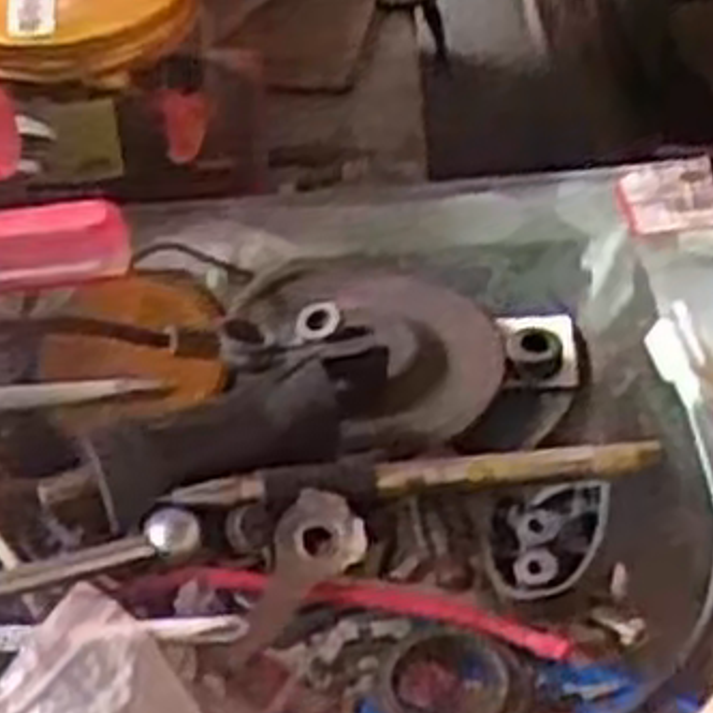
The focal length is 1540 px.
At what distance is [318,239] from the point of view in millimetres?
508

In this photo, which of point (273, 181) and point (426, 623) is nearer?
point (426, 623)

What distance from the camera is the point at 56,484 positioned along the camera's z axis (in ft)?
1.257

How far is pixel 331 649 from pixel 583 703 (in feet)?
0.209

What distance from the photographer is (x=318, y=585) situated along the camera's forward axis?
0.374 m

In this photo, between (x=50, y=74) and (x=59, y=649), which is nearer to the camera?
(x=59, y=649)

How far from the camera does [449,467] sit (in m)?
0.403

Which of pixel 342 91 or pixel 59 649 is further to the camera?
pixel 342 91

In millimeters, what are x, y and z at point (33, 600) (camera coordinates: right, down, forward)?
(-76, 58, 359)

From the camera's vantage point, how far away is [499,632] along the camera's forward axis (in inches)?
14.69

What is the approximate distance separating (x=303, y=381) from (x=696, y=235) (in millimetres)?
168

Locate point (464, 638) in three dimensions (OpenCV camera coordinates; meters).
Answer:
(0.026, 0.068, 0.369)

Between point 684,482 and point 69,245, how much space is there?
0.174m

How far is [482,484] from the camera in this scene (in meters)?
0.408

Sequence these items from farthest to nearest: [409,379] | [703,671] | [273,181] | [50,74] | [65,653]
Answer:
[273,181] > [50,74] > [409,379] > [703,671] > [65,653]

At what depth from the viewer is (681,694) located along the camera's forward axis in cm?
36.6

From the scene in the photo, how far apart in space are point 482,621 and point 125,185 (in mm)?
224

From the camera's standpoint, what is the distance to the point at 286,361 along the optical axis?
40.3 cm

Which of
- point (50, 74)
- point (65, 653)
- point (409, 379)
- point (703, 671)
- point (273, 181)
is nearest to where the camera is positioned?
point (65, 653)

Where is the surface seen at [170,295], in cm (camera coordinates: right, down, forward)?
(-5.1, -1.7, 42.6)

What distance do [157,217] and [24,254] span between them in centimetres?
13.5

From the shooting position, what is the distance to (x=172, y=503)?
381 millimetres

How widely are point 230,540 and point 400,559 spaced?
0.048 meters
